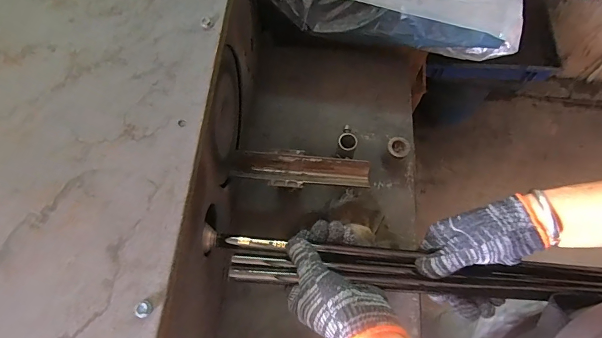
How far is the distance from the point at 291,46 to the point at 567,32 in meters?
1.107

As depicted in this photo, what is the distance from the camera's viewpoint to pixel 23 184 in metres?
0.292

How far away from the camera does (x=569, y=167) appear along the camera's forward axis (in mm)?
1398

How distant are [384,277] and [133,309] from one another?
235mm

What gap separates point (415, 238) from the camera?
0.498 m

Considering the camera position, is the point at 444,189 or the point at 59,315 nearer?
the point at 59,315

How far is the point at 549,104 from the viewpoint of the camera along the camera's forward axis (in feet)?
4.713

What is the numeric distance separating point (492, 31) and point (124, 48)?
1.532 ft

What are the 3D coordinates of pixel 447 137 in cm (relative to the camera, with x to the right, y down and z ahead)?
(58.0, -12.4, 143.1)

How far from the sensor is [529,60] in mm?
995

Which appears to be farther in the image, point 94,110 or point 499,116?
point 499,116

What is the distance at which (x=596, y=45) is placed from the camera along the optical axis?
4.182 ft

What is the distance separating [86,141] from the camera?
0.308 m

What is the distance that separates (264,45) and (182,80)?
303 mm

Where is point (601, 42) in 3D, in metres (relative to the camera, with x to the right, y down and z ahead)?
(1.047, -0.440, 1.263)

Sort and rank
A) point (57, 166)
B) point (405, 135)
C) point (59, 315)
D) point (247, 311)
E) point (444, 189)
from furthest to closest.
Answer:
point (444, 189)
point (405, 135)
point (247, 311)
point (57, 166)
point (59, 315)

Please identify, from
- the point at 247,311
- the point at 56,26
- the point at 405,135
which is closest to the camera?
the point at 56,26

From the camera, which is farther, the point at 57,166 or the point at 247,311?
the point at 247,311

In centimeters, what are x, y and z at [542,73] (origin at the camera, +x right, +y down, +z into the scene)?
(69.3, -27.3, 103.8)

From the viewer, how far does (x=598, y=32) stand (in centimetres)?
120.2

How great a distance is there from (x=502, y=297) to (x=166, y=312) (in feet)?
1.042

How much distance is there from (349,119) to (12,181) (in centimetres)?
42.6

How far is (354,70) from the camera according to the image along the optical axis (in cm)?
61.7
